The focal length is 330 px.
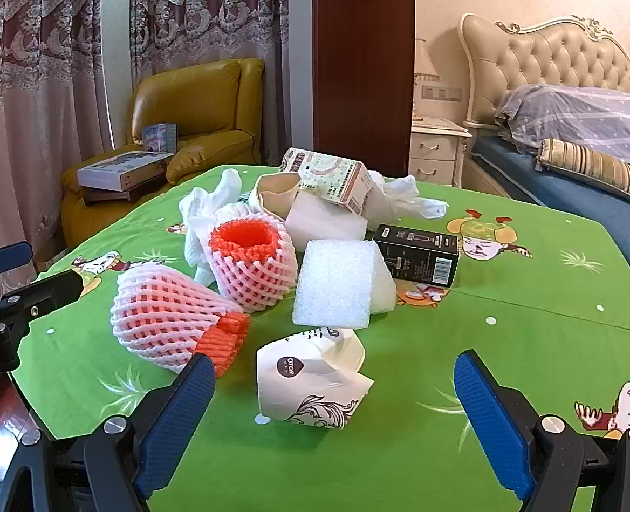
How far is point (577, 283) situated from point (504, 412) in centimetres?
33.1

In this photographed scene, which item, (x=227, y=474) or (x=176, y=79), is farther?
(x=176, y=79)

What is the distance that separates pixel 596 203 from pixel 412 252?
40.73 inches

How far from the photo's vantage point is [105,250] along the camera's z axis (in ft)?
1.368

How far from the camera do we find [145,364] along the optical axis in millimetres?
241

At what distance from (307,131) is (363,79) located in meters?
0.903

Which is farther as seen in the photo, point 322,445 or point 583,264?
point 583,264

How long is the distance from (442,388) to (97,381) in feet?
0.908

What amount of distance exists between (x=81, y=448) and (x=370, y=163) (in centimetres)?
92.0

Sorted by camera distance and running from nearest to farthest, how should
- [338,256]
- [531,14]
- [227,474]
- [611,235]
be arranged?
[227,474]
[338,256]
[611,235]
[531,14]

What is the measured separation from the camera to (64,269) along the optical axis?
14.86 inches

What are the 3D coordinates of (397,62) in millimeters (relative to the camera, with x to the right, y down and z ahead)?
(206, -510, 744)

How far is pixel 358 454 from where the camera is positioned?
0.172m

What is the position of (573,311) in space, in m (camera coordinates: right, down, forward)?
(0.258, 0.053, 0.255)

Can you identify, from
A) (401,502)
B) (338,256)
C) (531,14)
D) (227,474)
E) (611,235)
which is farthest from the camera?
(531,14)

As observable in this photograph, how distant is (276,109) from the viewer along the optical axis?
1.772m

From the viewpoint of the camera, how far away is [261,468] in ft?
0.547

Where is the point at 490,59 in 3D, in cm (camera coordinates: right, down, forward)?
(99.4, -116.8, 149.0)

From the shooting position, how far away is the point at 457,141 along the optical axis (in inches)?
61.61

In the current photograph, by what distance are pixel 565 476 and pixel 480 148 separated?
6.480 ft

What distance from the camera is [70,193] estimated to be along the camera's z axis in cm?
124.2

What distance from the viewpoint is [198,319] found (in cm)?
22.0

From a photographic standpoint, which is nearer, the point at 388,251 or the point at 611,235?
the point at 388,251
